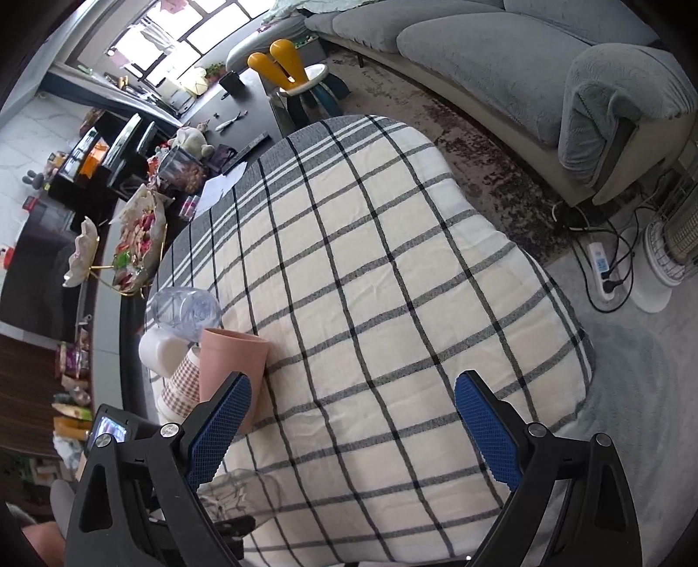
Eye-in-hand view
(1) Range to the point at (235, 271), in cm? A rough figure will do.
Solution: 34 centimeters
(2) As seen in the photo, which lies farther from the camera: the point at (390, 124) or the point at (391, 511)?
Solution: the point at (390, 124)
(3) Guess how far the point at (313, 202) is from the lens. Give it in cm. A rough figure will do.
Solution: 31 centimeters
